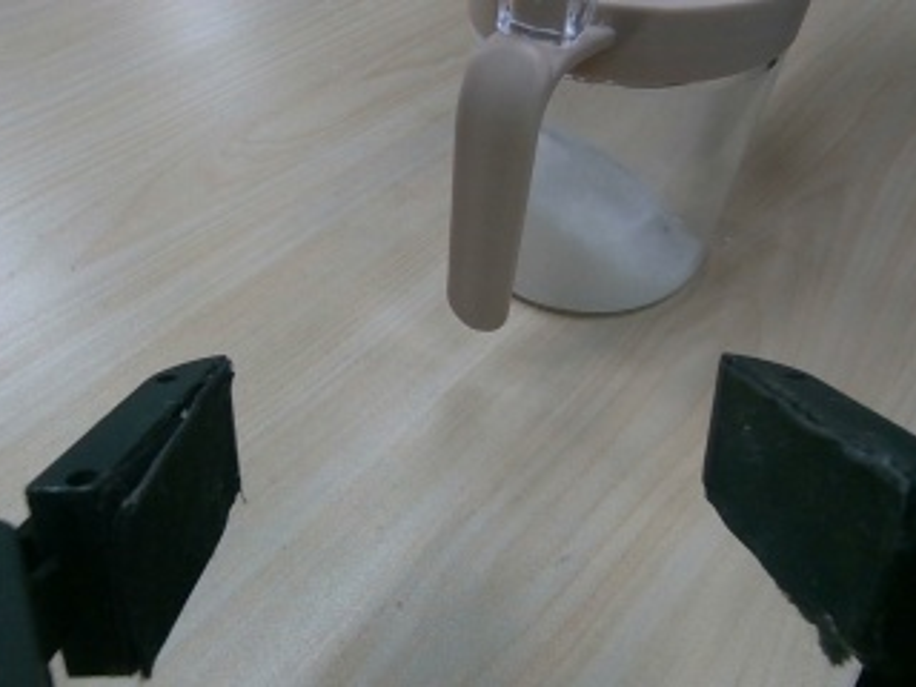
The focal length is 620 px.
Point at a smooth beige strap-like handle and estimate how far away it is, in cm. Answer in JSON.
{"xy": [519, 64], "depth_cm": 11.8}
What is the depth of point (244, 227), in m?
0.227
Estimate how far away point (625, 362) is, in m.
0.182
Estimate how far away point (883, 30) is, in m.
0.318
